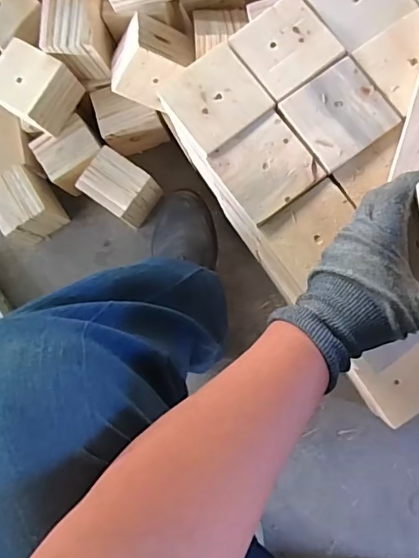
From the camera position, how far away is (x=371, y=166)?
0.486 meters

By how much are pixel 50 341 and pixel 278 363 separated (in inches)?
5.96

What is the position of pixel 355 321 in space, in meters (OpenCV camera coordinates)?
(0.110, 0.032, 0.368)

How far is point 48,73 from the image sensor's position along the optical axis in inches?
27.63

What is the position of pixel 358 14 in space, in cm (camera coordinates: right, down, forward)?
(15.8, -28.2, 50.5)

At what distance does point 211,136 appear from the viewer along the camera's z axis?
501mm

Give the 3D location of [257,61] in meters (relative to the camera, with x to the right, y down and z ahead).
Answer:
(0.051, -0.230, 0.508)

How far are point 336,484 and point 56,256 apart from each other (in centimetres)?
56.7

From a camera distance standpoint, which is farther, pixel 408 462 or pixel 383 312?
pixel 408 462

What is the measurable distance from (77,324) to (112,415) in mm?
73

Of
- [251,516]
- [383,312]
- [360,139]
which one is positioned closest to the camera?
[251,516]

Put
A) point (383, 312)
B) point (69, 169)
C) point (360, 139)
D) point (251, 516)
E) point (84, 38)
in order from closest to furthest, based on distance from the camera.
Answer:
point (251, 516) → point (383, 312) → point (360, 139) → point (84, 38) → point (69, 169)

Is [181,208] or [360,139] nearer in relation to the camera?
[360,139]

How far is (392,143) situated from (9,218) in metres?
0.573

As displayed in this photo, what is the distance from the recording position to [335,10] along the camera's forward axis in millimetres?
507

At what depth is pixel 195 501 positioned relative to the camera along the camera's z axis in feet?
0.894

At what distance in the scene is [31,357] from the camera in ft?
1.018

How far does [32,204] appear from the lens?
765 mm

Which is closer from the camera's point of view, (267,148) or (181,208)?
(267,148)

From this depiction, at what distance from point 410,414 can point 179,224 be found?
41.7 centimetres

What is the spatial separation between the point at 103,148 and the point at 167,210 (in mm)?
137

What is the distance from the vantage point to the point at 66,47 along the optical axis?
69.9 cm

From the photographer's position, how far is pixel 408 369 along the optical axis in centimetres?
60.2
